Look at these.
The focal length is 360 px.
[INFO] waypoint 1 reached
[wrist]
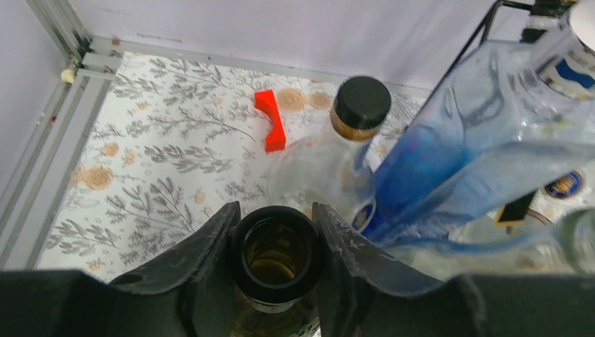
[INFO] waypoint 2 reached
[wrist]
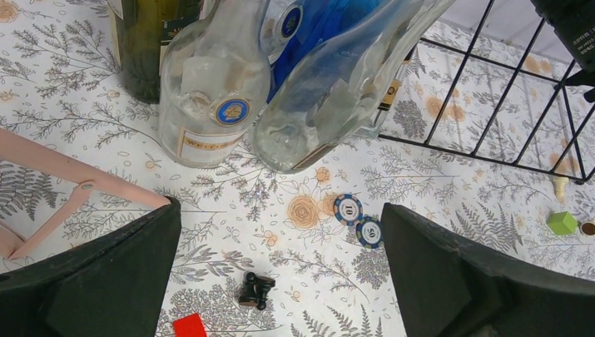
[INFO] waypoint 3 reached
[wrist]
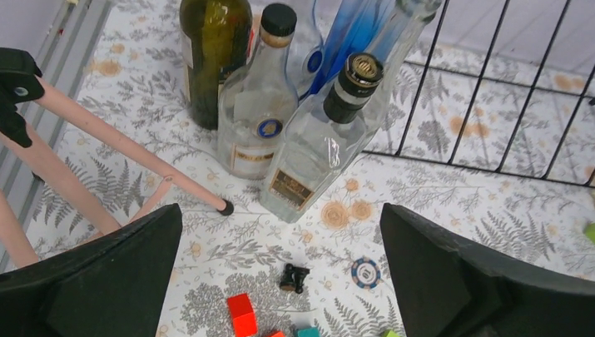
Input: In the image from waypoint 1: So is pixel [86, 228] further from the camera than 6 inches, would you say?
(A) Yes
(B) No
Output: (A) Yes
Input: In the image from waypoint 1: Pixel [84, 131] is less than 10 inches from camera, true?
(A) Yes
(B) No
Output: (B) No
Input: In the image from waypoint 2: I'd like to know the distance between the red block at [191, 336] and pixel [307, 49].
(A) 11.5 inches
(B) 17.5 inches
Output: (A) 11.5 inches
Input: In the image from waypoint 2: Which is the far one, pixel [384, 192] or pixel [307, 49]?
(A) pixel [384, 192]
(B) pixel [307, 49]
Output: (A) pixel [384, 192]
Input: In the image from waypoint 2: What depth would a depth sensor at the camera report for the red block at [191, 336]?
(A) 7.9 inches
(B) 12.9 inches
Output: (B) 12.9 inches
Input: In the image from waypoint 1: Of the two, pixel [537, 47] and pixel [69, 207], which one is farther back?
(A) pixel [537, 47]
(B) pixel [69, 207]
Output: (B) pixel [69, 207]
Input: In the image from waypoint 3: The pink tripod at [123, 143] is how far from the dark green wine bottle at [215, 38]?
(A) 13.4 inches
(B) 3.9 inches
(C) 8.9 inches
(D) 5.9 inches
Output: (D) 5.9 inches
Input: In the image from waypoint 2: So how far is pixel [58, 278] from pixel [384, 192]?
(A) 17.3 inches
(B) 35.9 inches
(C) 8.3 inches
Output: (A) 17.3 inches
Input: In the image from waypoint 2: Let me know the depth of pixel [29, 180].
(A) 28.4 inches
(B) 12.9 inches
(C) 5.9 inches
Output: (B) 12.9 inches
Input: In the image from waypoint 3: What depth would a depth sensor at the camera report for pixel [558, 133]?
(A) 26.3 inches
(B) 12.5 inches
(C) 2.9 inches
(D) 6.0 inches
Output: (A) 26.3 inches
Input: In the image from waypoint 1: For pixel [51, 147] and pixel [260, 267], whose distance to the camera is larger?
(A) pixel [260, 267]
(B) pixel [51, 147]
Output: (B) pixel [51, 147]
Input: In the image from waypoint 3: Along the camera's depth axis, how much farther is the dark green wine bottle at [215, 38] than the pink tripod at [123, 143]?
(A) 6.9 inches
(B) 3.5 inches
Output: (B) 3.5 inches
